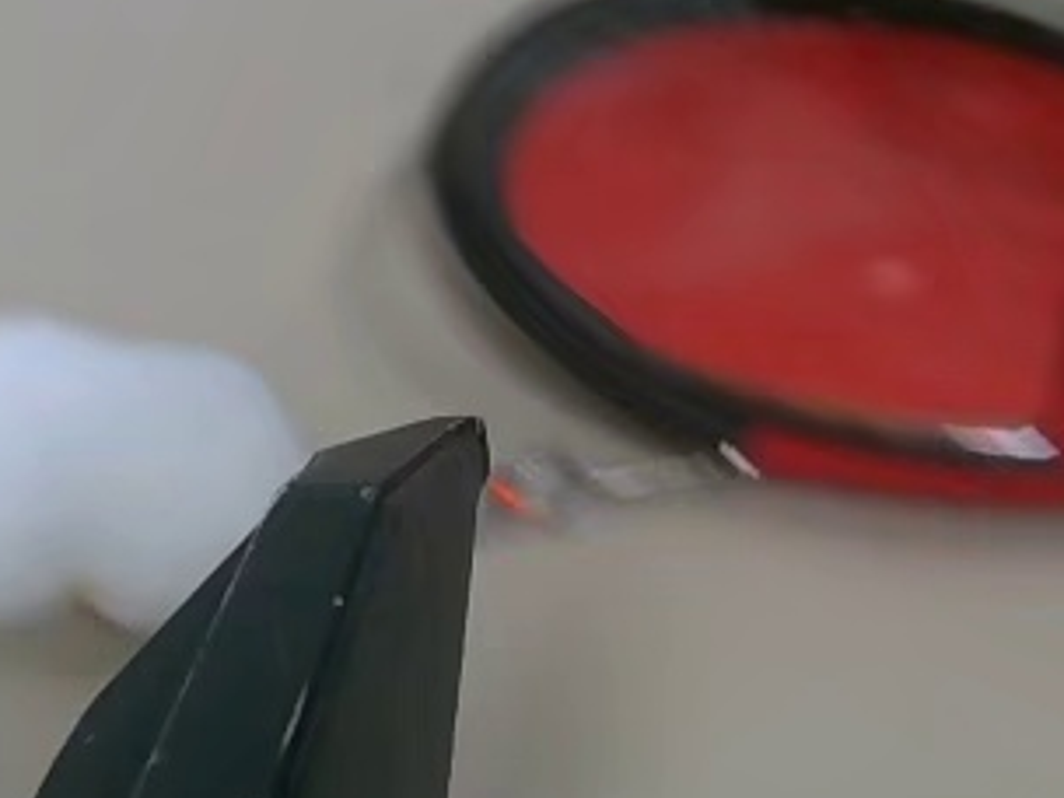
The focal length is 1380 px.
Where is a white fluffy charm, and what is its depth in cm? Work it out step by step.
Location: (47, 463)
Endpoints: (74, 608), (86, 331)
Apparent size = sqrt((86 - 74)^2 + (608 - 331)^2) = 277 px
Actual size ≈ 4.3 cm
Depth = focal length * actual size / apparent size = 1380 * 4.3 / 277 = 21.4 cm
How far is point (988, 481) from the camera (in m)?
0.247
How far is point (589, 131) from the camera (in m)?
0.305
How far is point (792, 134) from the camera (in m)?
0.313
